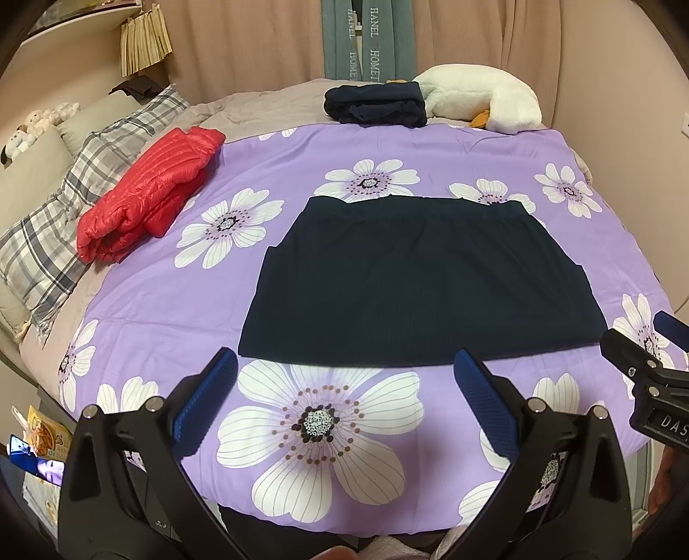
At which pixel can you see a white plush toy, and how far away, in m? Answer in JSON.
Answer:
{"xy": [482, 97], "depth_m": 0.624}

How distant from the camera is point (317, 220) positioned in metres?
0.47

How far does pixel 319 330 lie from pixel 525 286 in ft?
0.99

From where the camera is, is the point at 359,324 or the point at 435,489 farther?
the point at 359,324

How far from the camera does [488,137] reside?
2.140 ft

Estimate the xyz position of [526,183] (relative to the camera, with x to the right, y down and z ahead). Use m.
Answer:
(0.495, -0.248, 0.569)

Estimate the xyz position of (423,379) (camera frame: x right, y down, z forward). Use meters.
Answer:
(0.094, 0.128, 0.294)

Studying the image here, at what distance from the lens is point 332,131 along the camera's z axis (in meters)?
0.70

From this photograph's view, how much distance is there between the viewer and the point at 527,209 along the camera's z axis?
0.49 m

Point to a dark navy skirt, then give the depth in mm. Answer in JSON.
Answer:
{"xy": [414, 280], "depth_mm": 357}

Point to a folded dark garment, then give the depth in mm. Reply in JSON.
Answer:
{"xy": [375, 106], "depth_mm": 649}

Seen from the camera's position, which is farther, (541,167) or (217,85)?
(217,85)

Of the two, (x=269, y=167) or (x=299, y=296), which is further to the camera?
(x=269, y=167)

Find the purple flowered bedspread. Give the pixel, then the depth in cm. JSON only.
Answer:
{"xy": [388, 147], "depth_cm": 68.9}

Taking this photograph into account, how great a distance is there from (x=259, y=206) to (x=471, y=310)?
1.628ft

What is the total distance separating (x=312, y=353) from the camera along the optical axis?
316 millimetres

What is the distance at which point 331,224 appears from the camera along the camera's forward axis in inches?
18.20

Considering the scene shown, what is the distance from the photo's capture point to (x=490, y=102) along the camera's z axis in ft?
2.01

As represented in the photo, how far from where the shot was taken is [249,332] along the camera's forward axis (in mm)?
333

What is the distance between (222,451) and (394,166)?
69.7 cm

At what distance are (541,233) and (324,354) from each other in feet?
1.44
